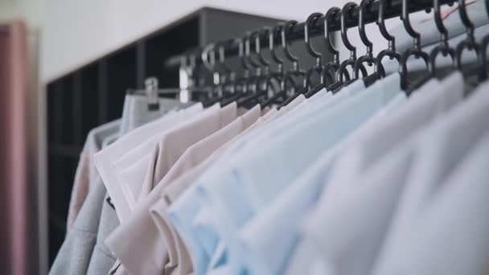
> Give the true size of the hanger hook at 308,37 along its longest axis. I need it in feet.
Based on the photo, the length of the hanger hook at 308,37 is estimated at 0.3 ft.
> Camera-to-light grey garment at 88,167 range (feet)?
Measured from the camera, the light grey garment at 88,167 is 5.9 ft away.
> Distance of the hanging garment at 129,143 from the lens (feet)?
The distance between the lens and the hanging garment at 129,143 is 4.4 ft.
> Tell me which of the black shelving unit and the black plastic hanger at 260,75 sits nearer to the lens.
Looking at the black shelving unit and the black plastic hanger at 260,75, what sits nearer the lens is the black plastic hanger.
